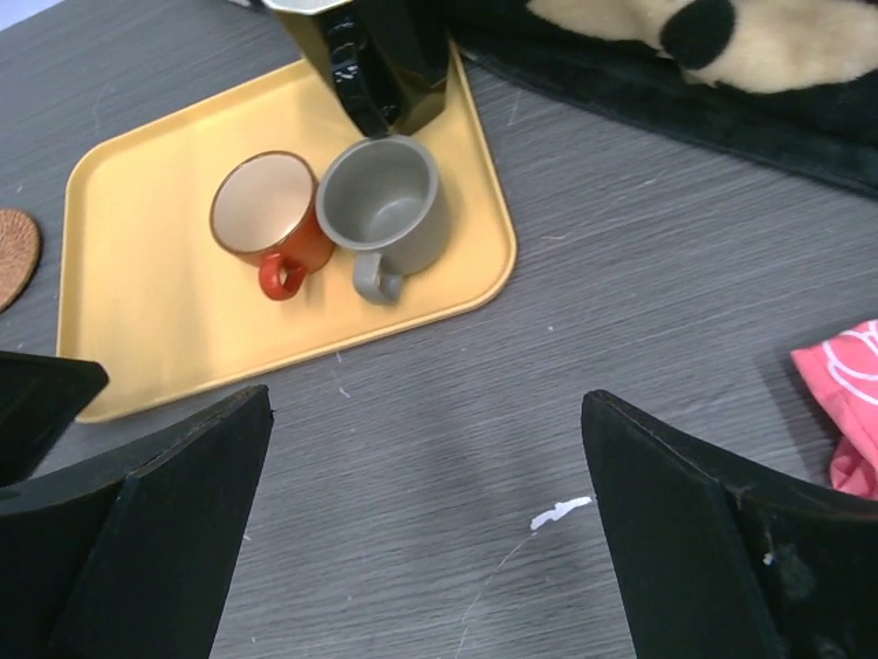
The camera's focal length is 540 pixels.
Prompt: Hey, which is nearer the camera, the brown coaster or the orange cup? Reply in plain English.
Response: Between the brown coaster and the orange cup, the one that comes first in depth is the orange cup.

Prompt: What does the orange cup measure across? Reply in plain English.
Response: The orange cup has a width of 2.9 inches.

